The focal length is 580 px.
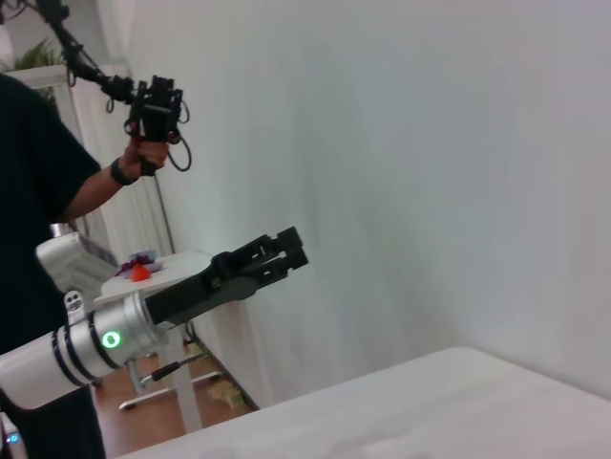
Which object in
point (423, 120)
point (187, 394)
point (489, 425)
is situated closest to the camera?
point (489, 425)

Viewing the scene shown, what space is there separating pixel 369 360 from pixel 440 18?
2.169ft

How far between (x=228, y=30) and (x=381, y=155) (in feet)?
2.32

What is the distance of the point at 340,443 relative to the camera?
2.083ft

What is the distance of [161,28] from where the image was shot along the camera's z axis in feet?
6.75

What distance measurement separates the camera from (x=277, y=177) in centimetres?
135.2

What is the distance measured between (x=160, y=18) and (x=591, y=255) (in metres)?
1.83

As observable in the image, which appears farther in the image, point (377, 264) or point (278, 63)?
point (278, 63)

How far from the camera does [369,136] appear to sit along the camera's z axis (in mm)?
921

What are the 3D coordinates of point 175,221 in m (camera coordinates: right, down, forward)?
(-0.669, -0.048, 2.827)

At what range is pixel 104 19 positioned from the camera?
321.7 centimetres

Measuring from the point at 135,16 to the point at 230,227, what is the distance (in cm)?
115.4

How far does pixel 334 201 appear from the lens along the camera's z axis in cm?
109.7

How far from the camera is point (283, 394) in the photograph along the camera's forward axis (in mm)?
1787

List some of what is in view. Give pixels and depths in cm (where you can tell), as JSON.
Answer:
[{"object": "person", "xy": [38, 191]}, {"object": "small side table", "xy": [185, 263], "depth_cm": 226.5}]

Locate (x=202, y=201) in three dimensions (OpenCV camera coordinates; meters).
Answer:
(-0.407, -0.112, 2.153)

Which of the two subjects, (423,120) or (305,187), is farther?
(305,187)

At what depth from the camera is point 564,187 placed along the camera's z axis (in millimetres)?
597
